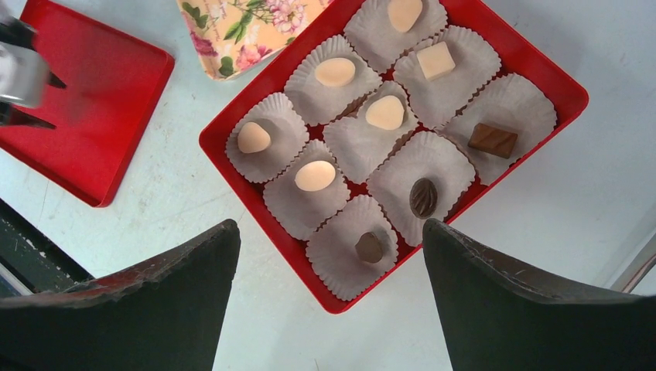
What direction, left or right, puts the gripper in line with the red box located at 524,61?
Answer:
Going by the photo, right.
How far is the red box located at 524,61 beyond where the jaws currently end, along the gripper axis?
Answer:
It's 6.2 inches.
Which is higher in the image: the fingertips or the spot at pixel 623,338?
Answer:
In the image, the fingertips appear higher than the spot at pixel 623,338.
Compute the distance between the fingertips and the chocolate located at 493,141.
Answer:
About 7.8 inches.
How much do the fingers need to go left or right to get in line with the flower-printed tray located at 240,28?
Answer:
Approximately 3.9 inches left.
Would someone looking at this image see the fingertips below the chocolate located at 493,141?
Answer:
Yes.
